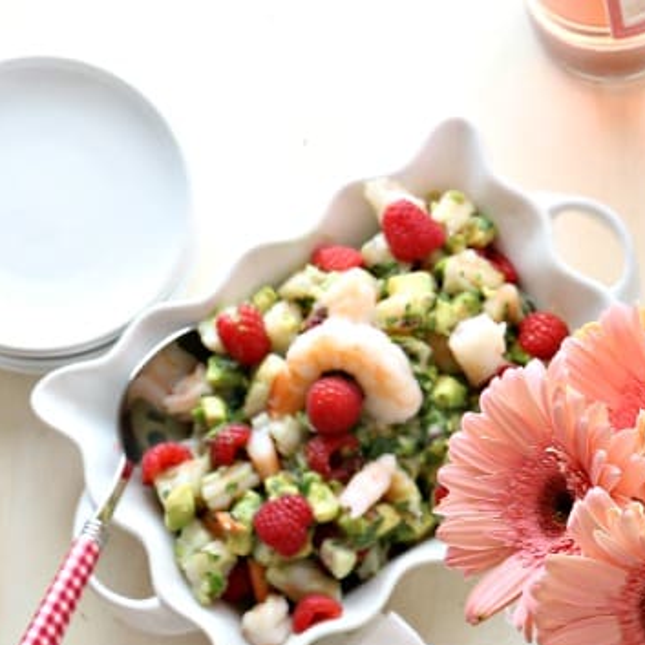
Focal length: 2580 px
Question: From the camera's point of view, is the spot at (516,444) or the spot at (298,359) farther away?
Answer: The spot at (298,359).

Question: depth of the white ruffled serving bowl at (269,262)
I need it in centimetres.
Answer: About 115.2cm.

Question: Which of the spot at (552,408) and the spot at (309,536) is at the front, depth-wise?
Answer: The spot at (552,408).

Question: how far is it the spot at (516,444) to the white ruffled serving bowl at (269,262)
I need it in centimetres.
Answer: About 31.1cm.

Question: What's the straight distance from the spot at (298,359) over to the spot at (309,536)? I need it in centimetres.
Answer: About 7.6cm.

